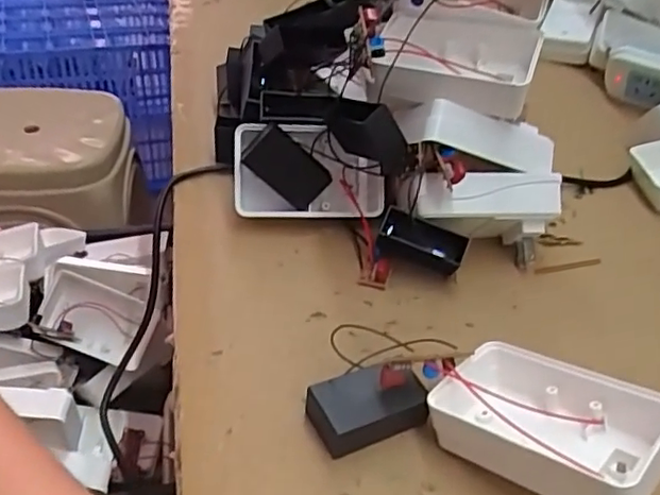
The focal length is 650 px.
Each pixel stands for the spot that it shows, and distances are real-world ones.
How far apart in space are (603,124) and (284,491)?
53.5cm

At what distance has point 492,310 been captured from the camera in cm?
35.9

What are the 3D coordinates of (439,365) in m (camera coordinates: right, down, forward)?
(0.049, 0.053, 0.287)

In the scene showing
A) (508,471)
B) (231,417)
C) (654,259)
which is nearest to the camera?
(508,471)

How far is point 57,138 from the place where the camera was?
41.81 inches

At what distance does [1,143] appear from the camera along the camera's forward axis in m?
1.01

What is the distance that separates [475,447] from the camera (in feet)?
0.87

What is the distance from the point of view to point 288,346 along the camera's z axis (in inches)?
12.82

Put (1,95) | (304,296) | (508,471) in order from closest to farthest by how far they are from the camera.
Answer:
(508,471) → (304,296) → (1,95)

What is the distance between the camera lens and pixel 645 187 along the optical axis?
1.515ft

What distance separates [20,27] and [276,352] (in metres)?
1.58

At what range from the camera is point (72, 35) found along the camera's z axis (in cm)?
158.7

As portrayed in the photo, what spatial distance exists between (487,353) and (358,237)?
0.412 ft

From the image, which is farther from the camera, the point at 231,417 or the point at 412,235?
the point at 412,235

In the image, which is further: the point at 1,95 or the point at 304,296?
the point at 1,95

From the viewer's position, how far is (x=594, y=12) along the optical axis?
63.2 cm

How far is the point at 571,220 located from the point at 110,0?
1.71 m

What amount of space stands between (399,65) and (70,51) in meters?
1.40

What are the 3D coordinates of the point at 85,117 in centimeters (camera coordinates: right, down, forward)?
(-40.9, -21.8, 109.8)

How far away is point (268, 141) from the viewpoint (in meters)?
0.38

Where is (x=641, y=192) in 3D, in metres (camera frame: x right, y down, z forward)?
(0.225, -0.040, 0.464)

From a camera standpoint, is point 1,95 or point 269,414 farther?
point 1,95

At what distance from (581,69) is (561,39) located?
3.7cm
